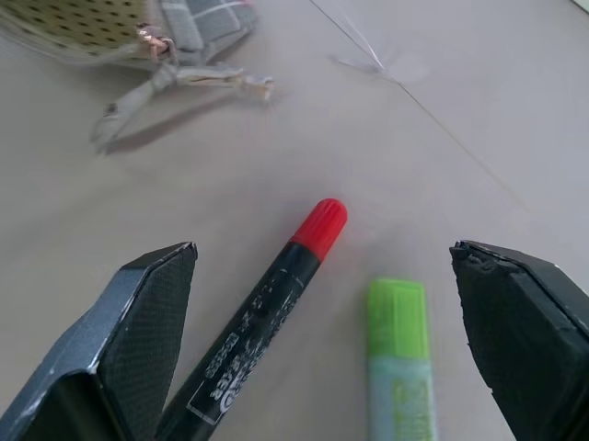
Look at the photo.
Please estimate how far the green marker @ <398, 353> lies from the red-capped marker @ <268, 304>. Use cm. 5.6cm.
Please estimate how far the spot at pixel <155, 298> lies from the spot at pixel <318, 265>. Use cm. 8.8cm.
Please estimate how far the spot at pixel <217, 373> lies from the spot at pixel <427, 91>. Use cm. 22.0cm.
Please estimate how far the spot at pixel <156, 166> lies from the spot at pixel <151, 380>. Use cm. 11.0cm.
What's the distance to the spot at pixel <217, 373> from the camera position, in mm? 123mm.
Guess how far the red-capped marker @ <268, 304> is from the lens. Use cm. 13.6cm.
